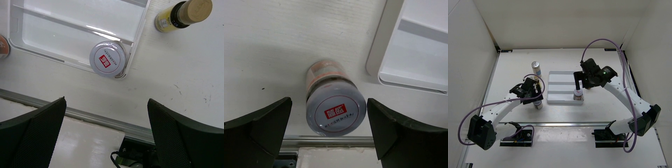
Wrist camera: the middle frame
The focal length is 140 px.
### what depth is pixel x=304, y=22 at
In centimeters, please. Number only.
18.0

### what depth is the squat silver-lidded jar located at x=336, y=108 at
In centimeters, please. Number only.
12.6

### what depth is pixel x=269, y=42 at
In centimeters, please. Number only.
18.2

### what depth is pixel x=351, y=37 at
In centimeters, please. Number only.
19.9

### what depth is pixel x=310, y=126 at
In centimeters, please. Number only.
13.2

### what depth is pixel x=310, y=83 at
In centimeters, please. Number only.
14.7

